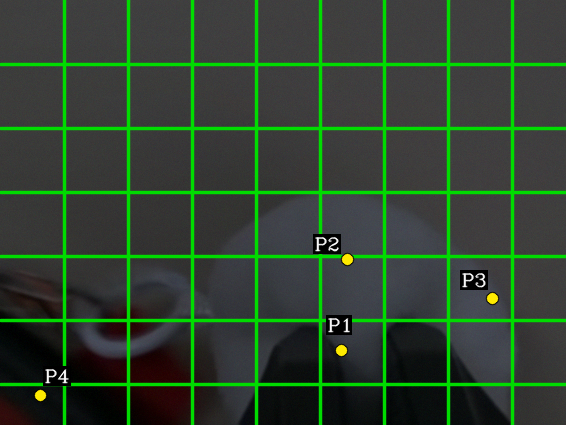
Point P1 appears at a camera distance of 83 millimeters.
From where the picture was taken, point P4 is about 130 millimeters away.
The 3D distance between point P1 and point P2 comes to 14 millimeters.
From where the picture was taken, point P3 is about 108 millimeters away.
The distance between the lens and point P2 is 91 millimeters.
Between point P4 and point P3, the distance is 88 millimeters.
